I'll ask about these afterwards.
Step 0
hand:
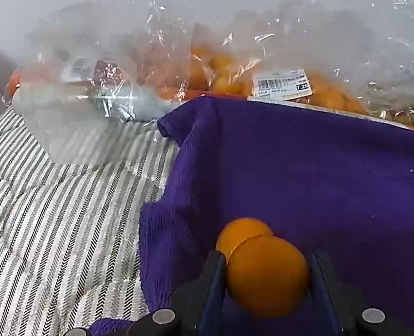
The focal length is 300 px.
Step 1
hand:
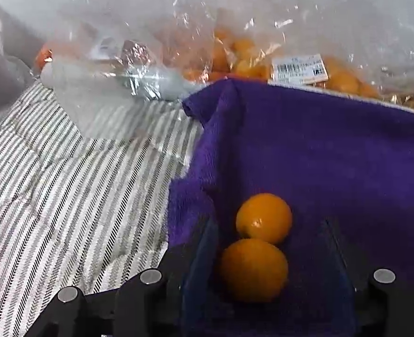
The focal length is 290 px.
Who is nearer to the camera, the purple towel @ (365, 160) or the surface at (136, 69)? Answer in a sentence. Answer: In the depth comparison of the purple towel @ (365, 160) and the surface at (136, 69), the closer one is the purple towel @ (365, 160).
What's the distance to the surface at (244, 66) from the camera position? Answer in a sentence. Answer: Along the camera's viewing axis, the surface at (244, 66) is 0.282 meters out.
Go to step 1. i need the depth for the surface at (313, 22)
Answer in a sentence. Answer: The estimated depth of the surface at (313, 22) from the camera is 0.282 meters.
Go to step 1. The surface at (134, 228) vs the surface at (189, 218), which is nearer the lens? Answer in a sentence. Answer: When the surface at (134, 228) and the surface at (189, 218) are compared by distance to the camera, the closer is the surface at (189, 218).
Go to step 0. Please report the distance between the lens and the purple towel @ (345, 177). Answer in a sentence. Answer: Relative to the camera, the purple towel @ (345, 177) sits at a depth of 0.222 meters.
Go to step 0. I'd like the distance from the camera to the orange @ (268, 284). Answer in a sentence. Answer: The camera sees the orange @ (268, 284) at a depth of 0.101 meters.
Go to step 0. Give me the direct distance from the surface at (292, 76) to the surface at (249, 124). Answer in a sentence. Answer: The surface at (292, 76) and the surface at (249, 124) are 0.099 meters apart.
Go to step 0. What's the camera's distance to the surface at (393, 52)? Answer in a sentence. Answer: The surface at (393, 52) has a depth from the camera of 0.281 meters.
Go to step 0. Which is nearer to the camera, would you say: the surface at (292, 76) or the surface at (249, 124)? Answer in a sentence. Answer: Weighing the surface at (292, 76) against the surface at (249, 124) for camera distance, the nearer is the surface at (249, 124).
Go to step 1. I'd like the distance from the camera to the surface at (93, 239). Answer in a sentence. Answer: Along the camera's viewing axis, the surface at (93, 239) is 0.170 meters out.
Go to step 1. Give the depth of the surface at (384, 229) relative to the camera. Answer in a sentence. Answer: The distance from the camera to the surface at (384, 229) is 0.170 meters.
